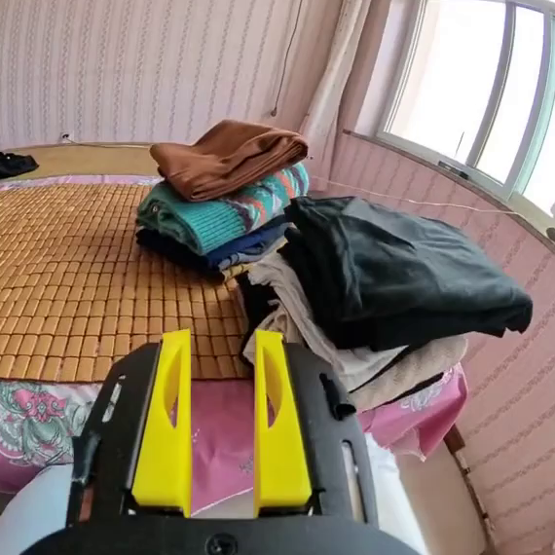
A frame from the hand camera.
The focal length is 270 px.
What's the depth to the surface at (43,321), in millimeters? 351
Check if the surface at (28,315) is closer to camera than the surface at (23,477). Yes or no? No.
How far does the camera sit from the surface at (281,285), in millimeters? 405
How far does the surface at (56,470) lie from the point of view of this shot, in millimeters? 218
